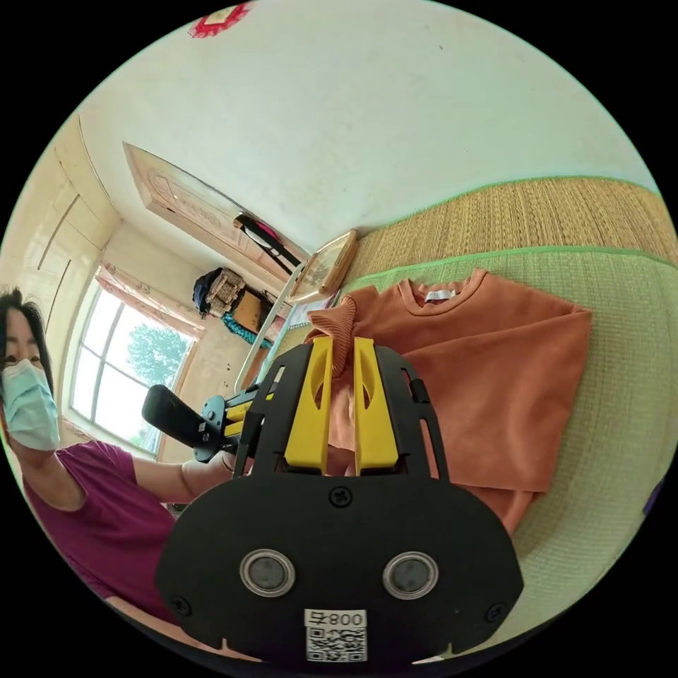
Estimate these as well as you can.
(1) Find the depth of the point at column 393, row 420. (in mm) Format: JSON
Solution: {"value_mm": 72}
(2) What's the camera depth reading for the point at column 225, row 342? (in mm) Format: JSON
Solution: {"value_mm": 3004}
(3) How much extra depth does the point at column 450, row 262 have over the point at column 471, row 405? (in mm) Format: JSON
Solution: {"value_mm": 155}
